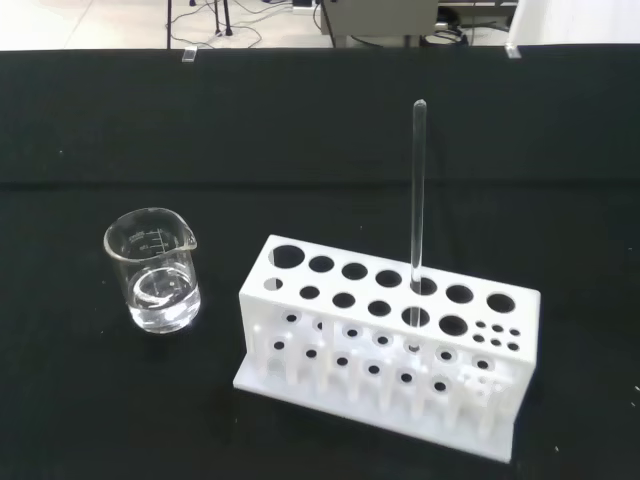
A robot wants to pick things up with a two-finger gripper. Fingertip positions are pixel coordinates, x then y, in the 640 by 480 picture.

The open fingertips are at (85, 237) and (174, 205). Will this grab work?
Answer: No

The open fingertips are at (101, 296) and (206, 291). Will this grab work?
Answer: No

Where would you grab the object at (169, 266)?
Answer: [[101, 270], [204, 243]]

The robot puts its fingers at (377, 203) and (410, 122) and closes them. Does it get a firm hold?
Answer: Yes

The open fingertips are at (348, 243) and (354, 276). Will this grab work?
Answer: No

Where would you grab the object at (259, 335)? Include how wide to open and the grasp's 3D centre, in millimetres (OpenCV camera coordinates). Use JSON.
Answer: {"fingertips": [[389, 202], [403, 123]], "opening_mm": 86, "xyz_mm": [48, -52, 392]}

